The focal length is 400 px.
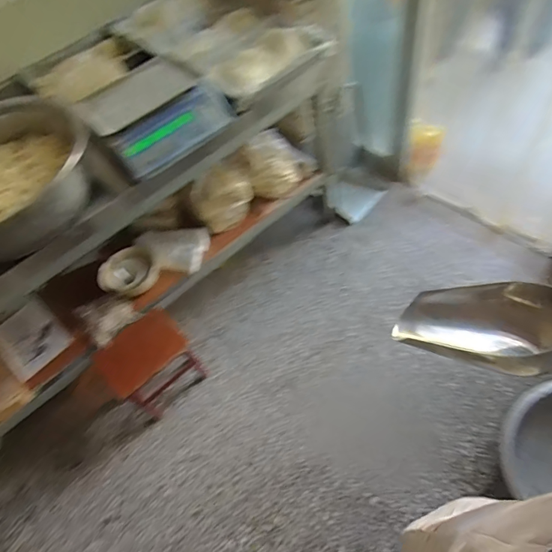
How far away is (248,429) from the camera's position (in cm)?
145.9

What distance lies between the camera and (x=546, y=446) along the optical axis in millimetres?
1254

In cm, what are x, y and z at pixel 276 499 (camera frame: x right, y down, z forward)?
(0.4, 76.9, 130.6)

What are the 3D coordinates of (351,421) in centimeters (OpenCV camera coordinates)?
(27.9, 54.1, 142.9)

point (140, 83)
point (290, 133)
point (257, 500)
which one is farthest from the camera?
point (290, 133)

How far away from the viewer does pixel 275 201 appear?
1.72 metres

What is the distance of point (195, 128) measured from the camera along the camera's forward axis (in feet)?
3.81

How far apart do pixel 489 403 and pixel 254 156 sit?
1268mm

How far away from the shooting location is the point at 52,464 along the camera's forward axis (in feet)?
4.78

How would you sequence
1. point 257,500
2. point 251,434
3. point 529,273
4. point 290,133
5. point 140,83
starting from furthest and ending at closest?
point 290,133 → point 529,273 → point 251,434 → point 257,500 → point 140,83

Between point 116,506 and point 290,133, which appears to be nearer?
point 116,506

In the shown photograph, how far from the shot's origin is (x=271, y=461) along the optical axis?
139.0cm

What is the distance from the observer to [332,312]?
173.1 cm

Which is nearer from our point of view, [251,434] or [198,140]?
[198,140]

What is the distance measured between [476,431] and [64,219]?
140.9 centimetres

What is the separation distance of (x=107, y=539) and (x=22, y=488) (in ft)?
1.31

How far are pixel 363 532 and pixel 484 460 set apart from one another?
0.46 m

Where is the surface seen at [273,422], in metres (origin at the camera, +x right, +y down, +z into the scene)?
(-0.007, 0.560, 1.471)

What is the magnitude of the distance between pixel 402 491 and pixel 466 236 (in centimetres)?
117.6

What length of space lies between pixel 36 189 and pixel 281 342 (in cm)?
103.2

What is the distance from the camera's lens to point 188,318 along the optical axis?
1898mm

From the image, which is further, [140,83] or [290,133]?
[290,133]

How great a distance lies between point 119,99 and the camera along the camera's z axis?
1.14 meters
